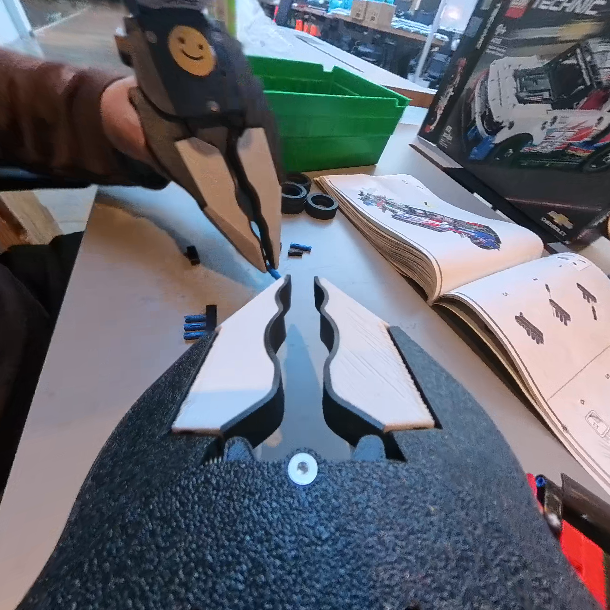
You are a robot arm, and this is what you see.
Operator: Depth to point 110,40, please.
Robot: Around 3.466 m.
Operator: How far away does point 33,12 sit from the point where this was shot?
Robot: 3.536 m.
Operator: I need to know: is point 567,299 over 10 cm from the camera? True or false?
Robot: True.
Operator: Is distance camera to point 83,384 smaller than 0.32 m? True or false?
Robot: True.
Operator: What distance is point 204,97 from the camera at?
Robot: Looks like 0.163 m.
